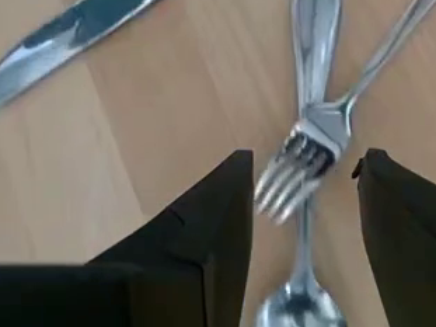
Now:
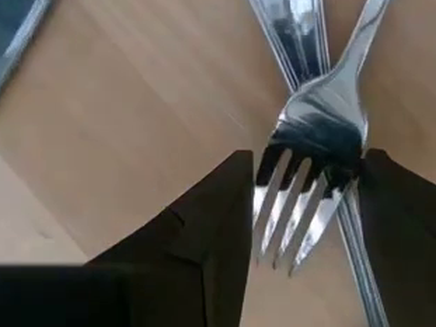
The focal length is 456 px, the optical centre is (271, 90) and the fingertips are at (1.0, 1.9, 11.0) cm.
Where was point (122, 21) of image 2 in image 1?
[203, 21]
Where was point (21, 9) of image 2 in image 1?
out of view
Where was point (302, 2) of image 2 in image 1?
[321, 54]
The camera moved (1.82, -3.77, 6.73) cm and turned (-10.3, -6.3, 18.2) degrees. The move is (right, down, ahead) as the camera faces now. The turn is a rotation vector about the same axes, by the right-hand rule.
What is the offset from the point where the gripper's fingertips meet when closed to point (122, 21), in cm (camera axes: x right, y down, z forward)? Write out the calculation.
Match in image 1: (203, 21)
Lens distortion: small
Corrected for the turn = (203, 21) rotated by (10.3, 6.3, -18.2) degrees = (219, -45)
Disparity in x = 219 - 122 = 97 px
Pixels from centre = 219 - 271 = -52 px
Depth = (focal length × move right - pixels from centre × move ahead) / disparity = (456 × 1.82 - (-52) × 6.73) / 97 = (829.92 - (-349.96)) / 97 = 1179.88 / 97 = 12.2 cm
Right of the camera = (x - centre x) × depth / focal length = (122 - 271) × 12.2 / 456 = -4.0 cm
Down from the camera = (y - centre y) × depth / focal length = (21 - 90) × 12.2 / 456 = -1.8 cm
From the fingertips = (right, down, depth) - fingertips = (-4.0, -1.8, 12.2) - (1.0, 1.9, 11.0) = (-5.0, -3.7, 1.2) cm
Would the fingertips close on that exact spot? no
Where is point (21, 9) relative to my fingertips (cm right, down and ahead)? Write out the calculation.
Match in image 1: out of view, so can't triangulate
Estimated depth ≈ 12.1 cm
Right of the camera = (x - centre x) × depth / focal length = (21 - 271) × 12.1 / 456 = -6.6 cm
Down from the camera = (y - centre y) × depth / focal length = (9 - 90) × 12.1 / 456 = -2.1 cm
From the fingertips = (right, down, depth) - fingertips = (-6.6, -2.1, 12.1) - (1.0, 1.9, 11.0) = (-7.6, -4.0, 1.1) cm
Would the fingertips close on that exact spot? no
